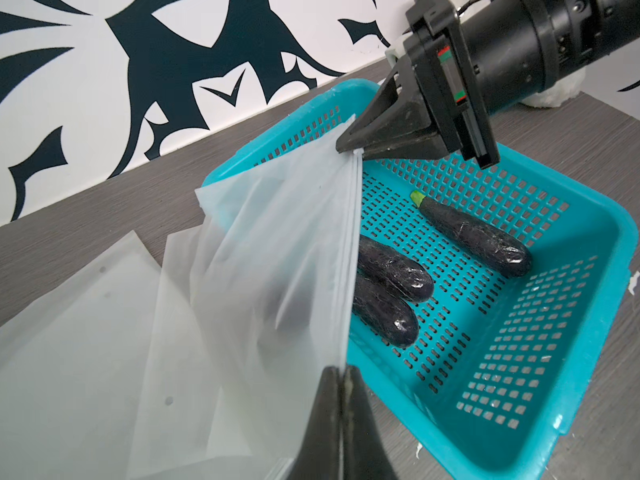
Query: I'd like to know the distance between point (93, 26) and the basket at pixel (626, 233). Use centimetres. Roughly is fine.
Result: Just about 64 centimetres.
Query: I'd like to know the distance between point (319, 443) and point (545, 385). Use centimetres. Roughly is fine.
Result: Just about 20 centimetres.
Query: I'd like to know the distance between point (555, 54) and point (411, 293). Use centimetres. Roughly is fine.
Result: Just about 21 centimetres.
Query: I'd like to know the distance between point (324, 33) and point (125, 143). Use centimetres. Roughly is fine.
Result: Just about 41 centimetres.
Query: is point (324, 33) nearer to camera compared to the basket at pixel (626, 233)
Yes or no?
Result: No.
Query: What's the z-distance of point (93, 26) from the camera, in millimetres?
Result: Maybe 368 millimetres.
